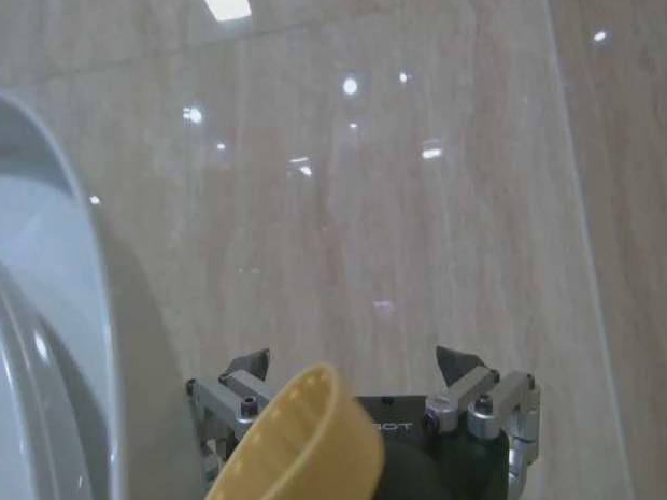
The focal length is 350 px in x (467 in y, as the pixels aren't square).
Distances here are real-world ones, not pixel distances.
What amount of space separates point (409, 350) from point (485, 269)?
0.392ft

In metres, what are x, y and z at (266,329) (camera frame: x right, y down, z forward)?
(-0.084, 0.074, 0.435)

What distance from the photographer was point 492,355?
401mm

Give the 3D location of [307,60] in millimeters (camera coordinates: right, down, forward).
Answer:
(-38, -202, 496)

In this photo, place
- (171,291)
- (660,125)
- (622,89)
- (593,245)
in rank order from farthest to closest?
(171,291) → (593,245) → (622,89) → (660,125)

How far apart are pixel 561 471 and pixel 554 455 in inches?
0.53

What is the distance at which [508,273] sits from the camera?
0.415 metres

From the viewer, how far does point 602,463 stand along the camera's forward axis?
1.209ft

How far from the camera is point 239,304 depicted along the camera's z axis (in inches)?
17.52

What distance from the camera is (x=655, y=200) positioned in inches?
12.58

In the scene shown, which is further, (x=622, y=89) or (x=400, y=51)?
(x=400, y=51)

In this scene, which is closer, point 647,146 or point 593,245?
point 647,146

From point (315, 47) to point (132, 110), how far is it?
0.277 m

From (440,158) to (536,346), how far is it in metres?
0.206

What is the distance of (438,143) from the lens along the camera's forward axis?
45.4 centimetres

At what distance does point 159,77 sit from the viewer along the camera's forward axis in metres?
0.518

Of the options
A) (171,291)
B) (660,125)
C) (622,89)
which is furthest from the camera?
(171,291)

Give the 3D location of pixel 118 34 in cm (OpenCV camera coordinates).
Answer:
(-33.2, -25.0, 54.1)

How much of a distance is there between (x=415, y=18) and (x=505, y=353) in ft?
1.176

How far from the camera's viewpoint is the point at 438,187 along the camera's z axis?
1.456ft

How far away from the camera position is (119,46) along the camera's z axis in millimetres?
537

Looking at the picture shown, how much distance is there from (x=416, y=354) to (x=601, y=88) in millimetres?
312
